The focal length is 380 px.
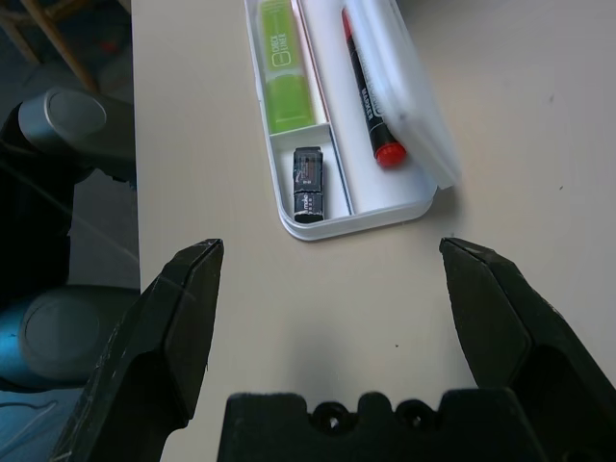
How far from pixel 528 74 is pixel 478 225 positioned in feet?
0.35

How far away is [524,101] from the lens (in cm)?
22.6

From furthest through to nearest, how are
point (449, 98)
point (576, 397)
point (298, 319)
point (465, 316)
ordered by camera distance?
point (449, 98) → point (298, 319) → point (465, 316) → point (576, 397)

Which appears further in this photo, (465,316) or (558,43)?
(558,43)

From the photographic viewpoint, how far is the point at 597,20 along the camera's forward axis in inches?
9.50

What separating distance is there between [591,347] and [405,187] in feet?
0.38

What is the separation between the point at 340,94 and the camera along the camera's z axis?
237 mm

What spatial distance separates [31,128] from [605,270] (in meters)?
0.50

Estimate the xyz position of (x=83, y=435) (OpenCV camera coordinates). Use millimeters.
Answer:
(-36, 34, 62)

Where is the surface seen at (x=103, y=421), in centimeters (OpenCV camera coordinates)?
(-3.4, 3.2, 6.3)

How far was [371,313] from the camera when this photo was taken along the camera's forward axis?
0.19 meters

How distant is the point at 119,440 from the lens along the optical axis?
0.07 metres

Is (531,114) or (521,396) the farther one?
(531,114)

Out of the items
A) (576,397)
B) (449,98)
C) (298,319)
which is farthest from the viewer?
(449,98)

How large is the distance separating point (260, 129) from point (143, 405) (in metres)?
0.19

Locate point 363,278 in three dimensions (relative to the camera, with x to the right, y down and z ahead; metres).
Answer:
(0.032, 0.025, 0.199)

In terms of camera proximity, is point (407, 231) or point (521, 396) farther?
point (407, 231)

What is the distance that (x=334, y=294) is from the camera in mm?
197

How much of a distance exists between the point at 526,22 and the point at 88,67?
1.39 m

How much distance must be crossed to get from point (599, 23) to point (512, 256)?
17.3 centimetres

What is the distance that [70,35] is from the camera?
1.33m

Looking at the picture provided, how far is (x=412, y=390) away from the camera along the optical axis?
0.18 meters

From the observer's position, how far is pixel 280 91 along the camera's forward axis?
0.23 m
